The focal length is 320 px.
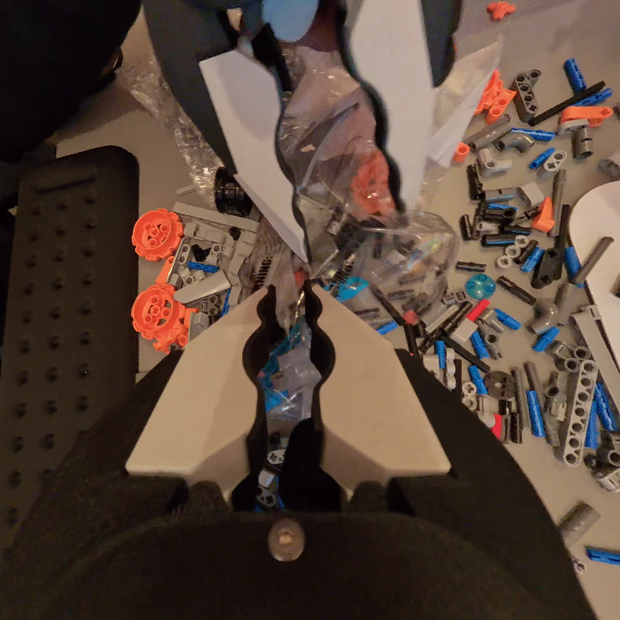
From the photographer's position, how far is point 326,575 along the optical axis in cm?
4.5

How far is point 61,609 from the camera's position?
0.128 ft

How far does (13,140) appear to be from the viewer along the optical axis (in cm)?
25.1

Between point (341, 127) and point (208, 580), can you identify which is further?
point (341, 127)

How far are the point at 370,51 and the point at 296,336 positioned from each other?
0.120 m

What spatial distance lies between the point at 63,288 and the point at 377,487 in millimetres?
252

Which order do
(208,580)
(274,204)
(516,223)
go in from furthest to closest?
(516,223) → (274,204) → (208,580)

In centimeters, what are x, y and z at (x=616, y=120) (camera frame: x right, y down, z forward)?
(18.7, -11.6, 21.4)

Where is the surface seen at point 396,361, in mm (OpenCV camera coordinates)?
(24, 15, 92)

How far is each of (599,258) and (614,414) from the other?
0.083 metres

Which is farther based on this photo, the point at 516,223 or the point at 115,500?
the point at 516,223

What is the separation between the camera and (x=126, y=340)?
21.4 cm

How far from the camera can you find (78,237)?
226 millimetres

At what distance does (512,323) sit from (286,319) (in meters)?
0.128

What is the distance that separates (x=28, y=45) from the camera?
20.1 cm

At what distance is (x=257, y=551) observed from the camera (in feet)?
0.153

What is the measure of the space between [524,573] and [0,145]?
1.283ft

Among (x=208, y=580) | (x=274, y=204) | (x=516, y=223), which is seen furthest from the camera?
(x=516, y=223)

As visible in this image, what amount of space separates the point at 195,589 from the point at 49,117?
345mm

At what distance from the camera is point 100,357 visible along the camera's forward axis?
0.204 m

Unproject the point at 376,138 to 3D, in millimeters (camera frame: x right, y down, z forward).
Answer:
(29, -77, 149)

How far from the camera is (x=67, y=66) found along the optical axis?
0.730 ft

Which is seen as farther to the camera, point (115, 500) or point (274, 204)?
point (274, 204)
